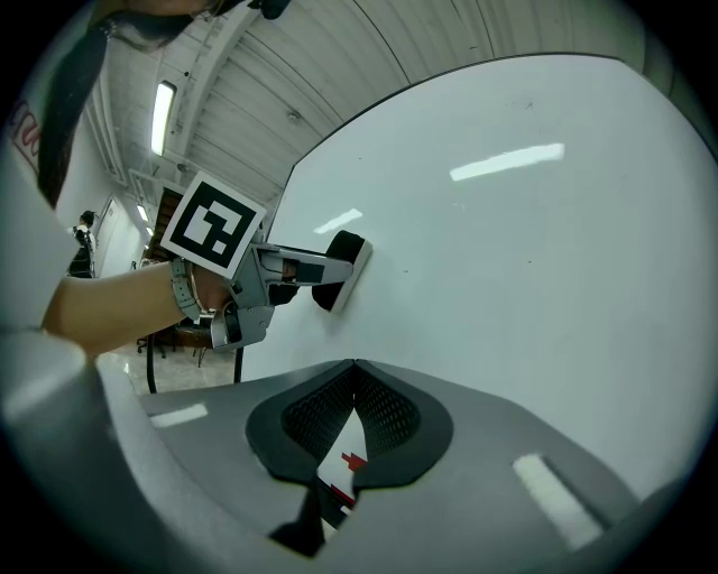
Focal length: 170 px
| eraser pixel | (x=349, y=244) |
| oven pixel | not in the image |
